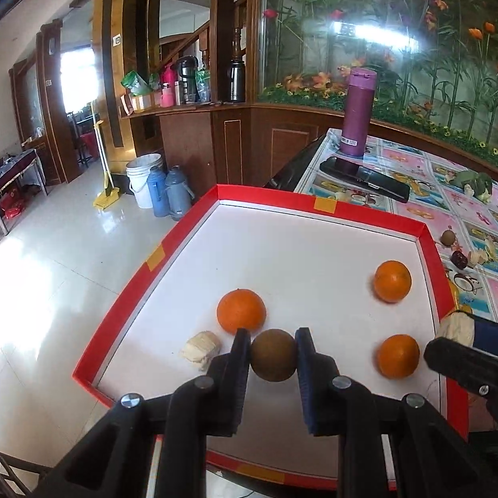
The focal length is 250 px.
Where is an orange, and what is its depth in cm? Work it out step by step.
Location: (240, 307)
Edge pixels: (217, 315), (264, 306)
Apparent size = √((264 - 217)² + (315 - 306)²) = 48 px
True size ≈ 3.3 cm
Distance from the camera = focal length × true size / apparent size = 250 × 3.3 / 48 = 17.2 cm
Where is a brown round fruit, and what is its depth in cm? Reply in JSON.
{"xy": [274, 349], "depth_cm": 10.7}
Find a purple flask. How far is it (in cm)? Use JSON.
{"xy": [362, 80], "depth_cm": 37.9}
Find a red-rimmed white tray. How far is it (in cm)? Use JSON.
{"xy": [307, 253], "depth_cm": 23.7}
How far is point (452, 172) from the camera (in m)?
0.51
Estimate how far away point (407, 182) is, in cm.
43.2
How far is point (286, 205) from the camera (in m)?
0.28
